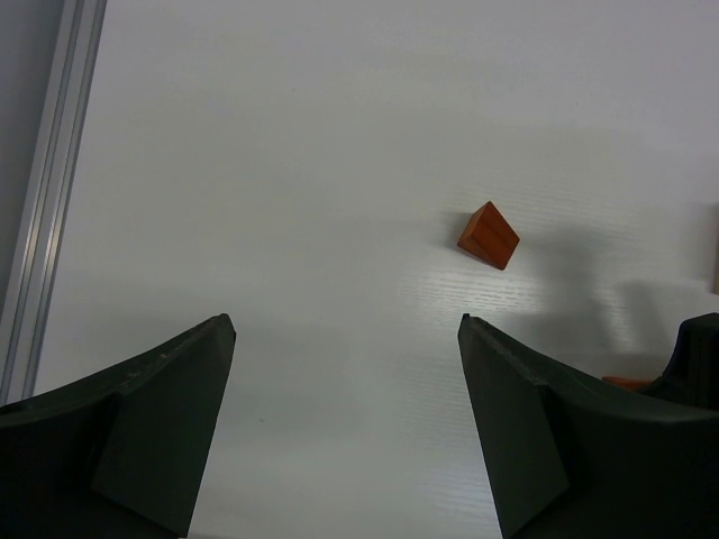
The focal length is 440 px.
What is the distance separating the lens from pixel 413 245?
342 millimetres

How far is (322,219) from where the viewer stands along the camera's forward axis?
1.122 feet

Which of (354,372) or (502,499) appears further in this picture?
(354,372)

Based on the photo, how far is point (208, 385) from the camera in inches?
4.95

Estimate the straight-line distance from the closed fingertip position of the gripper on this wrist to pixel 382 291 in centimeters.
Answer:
19.0

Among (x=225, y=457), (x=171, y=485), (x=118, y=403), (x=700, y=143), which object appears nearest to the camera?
(x=118, y=403)

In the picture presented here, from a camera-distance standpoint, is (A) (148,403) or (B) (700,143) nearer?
(A) (148,403)

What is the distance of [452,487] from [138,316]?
26.8 cm

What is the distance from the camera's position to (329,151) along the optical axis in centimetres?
34.7

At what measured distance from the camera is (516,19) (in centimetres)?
36.2

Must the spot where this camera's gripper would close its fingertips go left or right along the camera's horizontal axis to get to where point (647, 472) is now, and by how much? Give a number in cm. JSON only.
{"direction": "right", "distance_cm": 4.2}

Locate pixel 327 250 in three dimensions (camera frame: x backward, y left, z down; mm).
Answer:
(-340, 28, -15)

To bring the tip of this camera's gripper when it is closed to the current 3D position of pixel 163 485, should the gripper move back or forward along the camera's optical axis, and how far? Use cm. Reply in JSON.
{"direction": "back", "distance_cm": 5.1}

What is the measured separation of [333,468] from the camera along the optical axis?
1.064 ft

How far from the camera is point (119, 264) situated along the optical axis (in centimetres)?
33.5

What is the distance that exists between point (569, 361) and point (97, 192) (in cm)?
38.8

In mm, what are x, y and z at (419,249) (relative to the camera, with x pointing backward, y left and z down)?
(-341, -43, -16)

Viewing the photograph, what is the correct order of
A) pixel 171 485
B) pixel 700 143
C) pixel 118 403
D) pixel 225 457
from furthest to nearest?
pixel 700 143 > pixel 225 457 > pixel 171 485 > pixel 118 403

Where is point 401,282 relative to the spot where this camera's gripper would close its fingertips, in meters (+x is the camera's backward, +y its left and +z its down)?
(-0.189, -0.036, -0.009)

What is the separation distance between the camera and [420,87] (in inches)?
13.95

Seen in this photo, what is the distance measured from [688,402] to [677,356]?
0.025 metres

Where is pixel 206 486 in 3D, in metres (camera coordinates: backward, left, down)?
(-0.321, 0.116, 0.159)

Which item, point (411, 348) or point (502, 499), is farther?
point (411, 348)

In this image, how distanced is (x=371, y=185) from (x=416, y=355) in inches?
5.33

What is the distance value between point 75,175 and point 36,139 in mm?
51

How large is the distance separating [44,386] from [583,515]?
0.377 meters

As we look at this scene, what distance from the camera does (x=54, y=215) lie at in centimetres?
34.0
